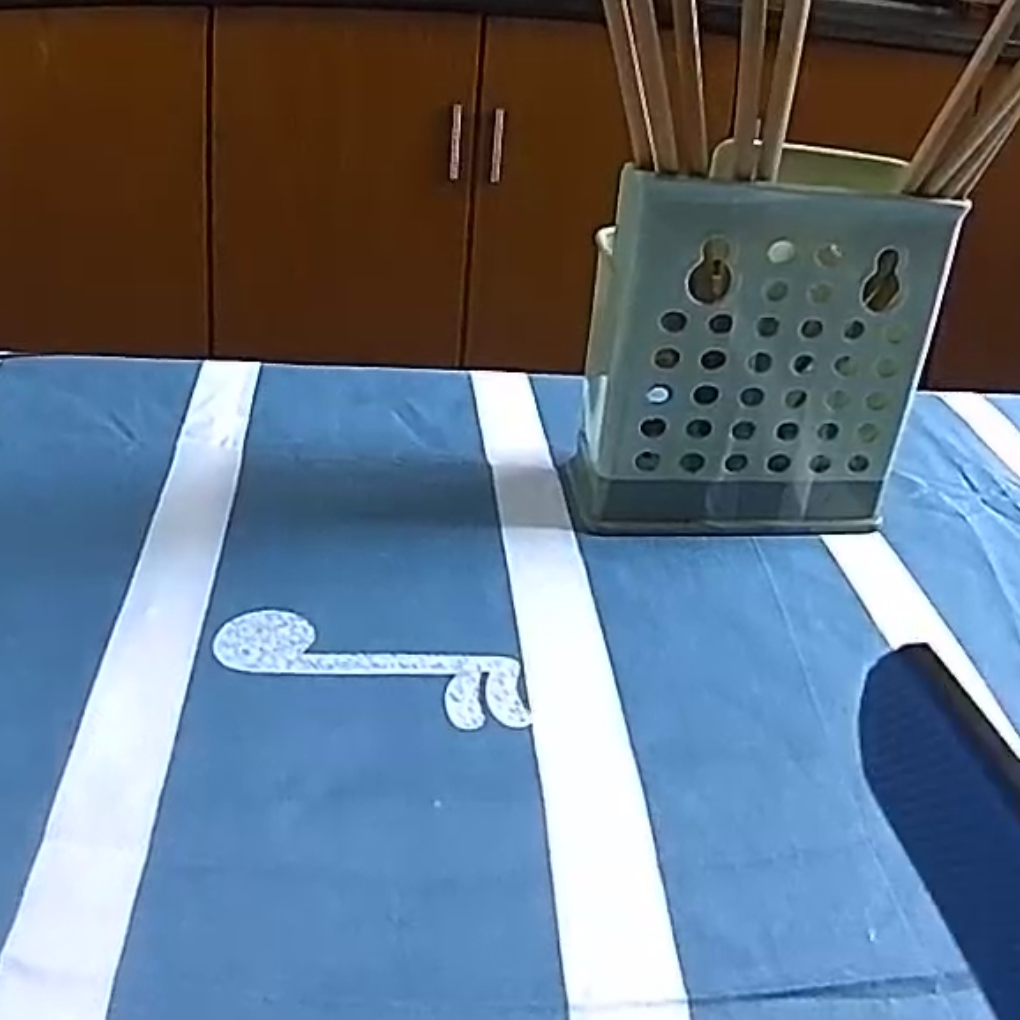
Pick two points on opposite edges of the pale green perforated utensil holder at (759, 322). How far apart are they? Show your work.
Actual size: about 15.5 cm
Edges: (743, 531), (793, 146)
Size in the image = sqrt((793 - 743)^2 + (531 - 146)^2) = 388 px
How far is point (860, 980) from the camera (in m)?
0.219
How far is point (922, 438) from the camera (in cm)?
50.4
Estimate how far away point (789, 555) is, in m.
0.404
